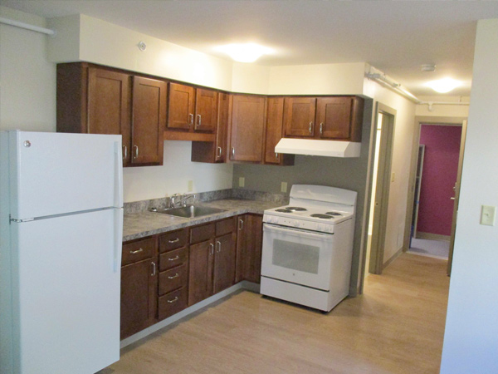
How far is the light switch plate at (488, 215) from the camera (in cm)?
256.6
